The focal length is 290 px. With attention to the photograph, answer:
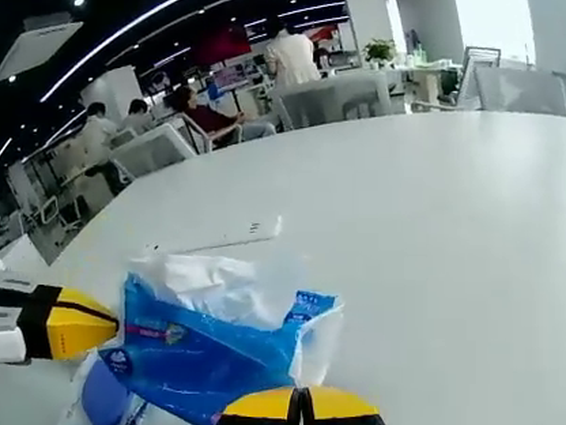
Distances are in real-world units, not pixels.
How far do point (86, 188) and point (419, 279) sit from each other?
482.2 centimetres

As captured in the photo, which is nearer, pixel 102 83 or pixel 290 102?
pixel 290 102

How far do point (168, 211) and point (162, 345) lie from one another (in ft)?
1.790

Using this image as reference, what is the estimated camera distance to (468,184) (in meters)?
0.410

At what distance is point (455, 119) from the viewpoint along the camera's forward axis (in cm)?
73.4

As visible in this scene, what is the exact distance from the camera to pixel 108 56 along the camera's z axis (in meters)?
4.187

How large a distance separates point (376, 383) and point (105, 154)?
11.541 feet

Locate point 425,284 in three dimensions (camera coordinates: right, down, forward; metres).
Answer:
(0.149, 0.071, 0.270)

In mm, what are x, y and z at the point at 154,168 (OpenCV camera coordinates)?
(-541, -202, 1132)

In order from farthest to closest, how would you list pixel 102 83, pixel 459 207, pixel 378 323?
pixel 102 83 → pixel 459 207 → pixel 378 323

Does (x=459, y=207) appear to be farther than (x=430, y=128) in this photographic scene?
No

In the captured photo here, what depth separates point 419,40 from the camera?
393.7 centimetres

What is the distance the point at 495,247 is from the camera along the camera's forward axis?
281 millimetres

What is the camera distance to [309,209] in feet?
1.531

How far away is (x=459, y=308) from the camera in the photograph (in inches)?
9.05

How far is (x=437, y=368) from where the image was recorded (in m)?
0.188

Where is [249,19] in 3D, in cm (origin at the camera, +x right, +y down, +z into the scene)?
(-68.1, -384.5, 475.7)

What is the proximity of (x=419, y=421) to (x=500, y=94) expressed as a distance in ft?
4.495

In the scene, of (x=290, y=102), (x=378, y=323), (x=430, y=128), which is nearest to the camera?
(x=378, y=323)

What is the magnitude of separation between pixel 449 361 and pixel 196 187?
69.0cm

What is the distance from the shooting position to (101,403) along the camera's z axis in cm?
21.5

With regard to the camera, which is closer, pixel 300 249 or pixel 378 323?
pixel 378 323

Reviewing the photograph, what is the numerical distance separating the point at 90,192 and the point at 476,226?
4809 mm
